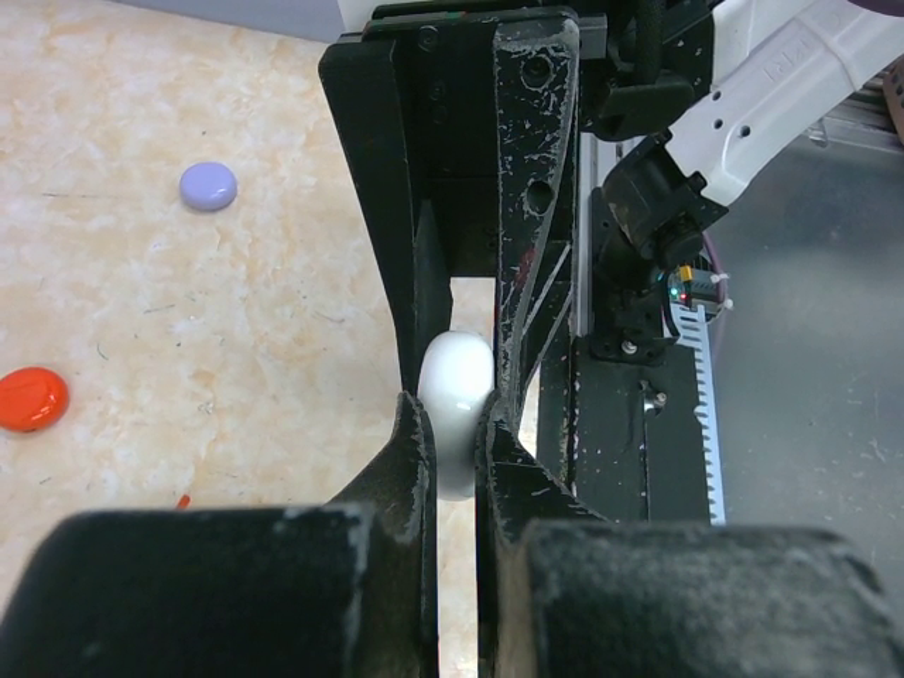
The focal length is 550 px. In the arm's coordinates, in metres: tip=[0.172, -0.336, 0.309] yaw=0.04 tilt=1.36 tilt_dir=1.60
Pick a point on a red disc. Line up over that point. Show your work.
Red disc: at (33, 391)
Where the gripper would land: (462, 410)
Error right in the image ≈ -0.299 m
Error up in the image ≈ 0.100 m
Image right, in the arm's axes = (cos(yaw), sin(yaw)) = (cos(0.04), sin(0.04)) = (0.999, 0.040)
Image up, in the arm's axes = (-sin(yaw), cos(yaw)) = (-0.040, 0.999)
Move = error right × image right + error up × image up = -0.299 × (0.999, 0.040) + 0.100 × (-0.040, 0.999) = (-0.303, 0.088) m
Target = tip + move = (0.172, -0.336) + (-0.303, 0.088) = (-0.131, -0.248) m
Distance to move = √((-0.303)² + 0.088²) = 0.316 m
Already lined up (within 0.02 m)? 0.316 ≥ 0.02, so no
